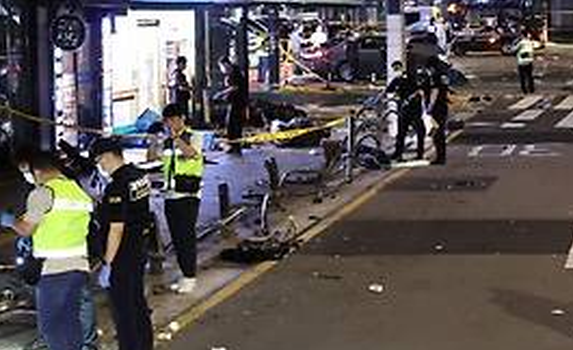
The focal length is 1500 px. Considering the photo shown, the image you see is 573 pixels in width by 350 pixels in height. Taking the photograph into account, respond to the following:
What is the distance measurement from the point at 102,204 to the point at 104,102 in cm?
1785

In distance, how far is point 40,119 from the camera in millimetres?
22221

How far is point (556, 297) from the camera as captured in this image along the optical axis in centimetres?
1358

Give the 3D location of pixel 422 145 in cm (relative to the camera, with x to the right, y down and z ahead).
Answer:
(231, -50, 2569)

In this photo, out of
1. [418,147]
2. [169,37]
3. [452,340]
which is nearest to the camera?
[452,340]

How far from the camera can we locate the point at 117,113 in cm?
2913

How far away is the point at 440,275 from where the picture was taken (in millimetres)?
14835

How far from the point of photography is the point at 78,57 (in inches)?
1036

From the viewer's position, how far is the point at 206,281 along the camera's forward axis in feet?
47.9

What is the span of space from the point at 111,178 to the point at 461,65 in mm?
49169

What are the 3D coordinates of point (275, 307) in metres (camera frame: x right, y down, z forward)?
(-0.10, 1.17, 13.29)

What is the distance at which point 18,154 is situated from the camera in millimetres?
10566

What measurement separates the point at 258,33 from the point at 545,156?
80.1ft

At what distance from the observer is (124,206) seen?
33.7 feet

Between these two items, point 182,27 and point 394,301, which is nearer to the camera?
point 394,301

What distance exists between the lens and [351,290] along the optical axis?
554 inches

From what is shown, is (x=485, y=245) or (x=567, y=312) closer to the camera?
(x=567, y=312)

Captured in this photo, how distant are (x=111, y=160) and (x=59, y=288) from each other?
104 cm

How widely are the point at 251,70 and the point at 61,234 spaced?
3939 centimetres

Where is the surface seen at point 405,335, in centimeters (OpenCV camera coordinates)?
(93, 127, 1201)

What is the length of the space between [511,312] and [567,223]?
5.45 metres

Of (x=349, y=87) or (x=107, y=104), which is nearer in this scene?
(x=107, y=104)

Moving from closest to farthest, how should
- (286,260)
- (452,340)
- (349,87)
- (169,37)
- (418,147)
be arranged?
(452,340) → (286,260) → (418,147) → (169,37) → (349,87)
